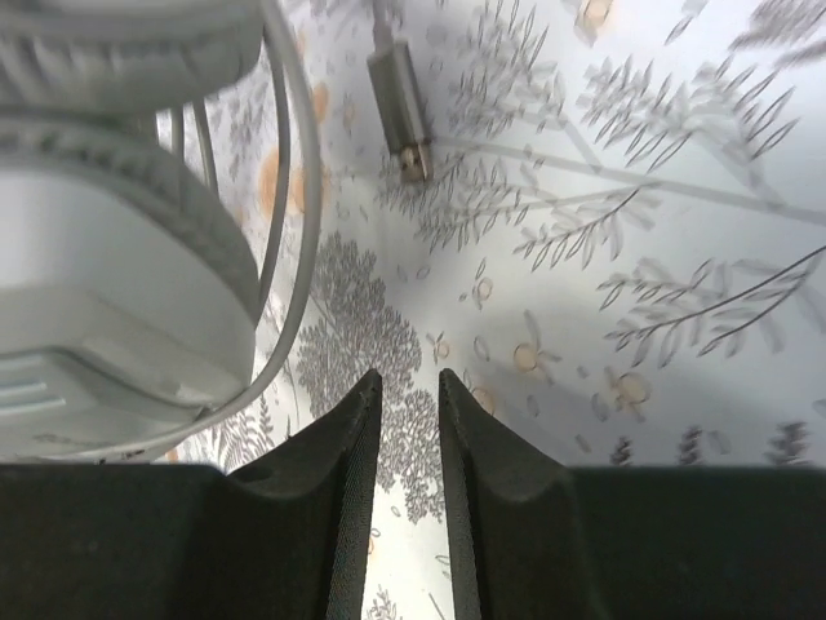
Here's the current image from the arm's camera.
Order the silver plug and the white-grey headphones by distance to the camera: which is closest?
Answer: the white-grey headphones
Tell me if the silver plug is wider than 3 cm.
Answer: no
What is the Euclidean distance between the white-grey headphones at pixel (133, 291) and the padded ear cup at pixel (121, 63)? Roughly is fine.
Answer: 4 cm
